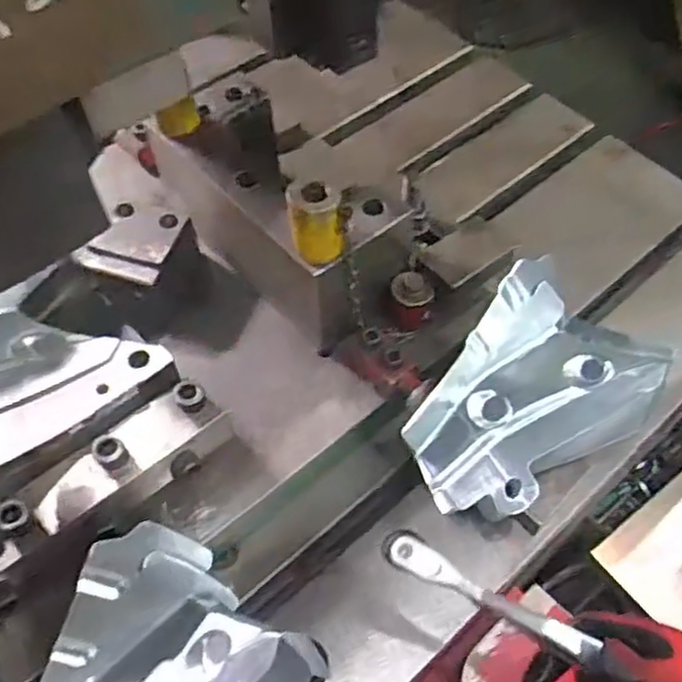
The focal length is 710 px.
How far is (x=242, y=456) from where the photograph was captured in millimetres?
604

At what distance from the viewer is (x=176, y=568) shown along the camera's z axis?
1.685 feet

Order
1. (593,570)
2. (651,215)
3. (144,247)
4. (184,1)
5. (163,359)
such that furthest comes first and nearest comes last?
1. (651,215)
2. (593,570)
3. (144,247)
4. (163,359)
5. (184,1)

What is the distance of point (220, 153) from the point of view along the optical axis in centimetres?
68.3

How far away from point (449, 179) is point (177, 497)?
496mm

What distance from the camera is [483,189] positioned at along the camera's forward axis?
2.813 feet

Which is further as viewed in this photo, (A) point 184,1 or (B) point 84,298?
(B) point 84,298

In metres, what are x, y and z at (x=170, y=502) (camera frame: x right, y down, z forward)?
(-0.136, 0.132, 0.569)

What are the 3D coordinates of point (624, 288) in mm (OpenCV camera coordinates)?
(307, -54, 752)

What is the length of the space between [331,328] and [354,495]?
0.501 ft

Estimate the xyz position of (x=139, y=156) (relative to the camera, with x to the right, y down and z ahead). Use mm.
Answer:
(-204, -185, 779)

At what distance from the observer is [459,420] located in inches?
22.83

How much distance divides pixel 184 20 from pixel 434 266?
0.353m

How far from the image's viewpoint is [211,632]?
477 millimetres

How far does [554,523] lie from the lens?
1.959 ft

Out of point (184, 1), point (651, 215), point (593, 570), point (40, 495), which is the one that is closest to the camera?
point (184, 1)

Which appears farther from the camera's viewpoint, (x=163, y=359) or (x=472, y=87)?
(x=472, y=87)

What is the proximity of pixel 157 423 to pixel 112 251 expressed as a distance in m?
0.178

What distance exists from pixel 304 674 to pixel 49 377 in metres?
0.302

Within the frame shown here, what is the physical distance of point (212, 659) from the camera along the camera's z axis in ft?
1.525

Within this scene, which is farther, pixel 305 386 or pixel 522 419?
pixel 305 386

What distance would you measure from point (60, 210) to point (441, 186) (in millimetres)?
522

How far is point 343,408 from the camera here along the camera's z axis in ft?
2.037
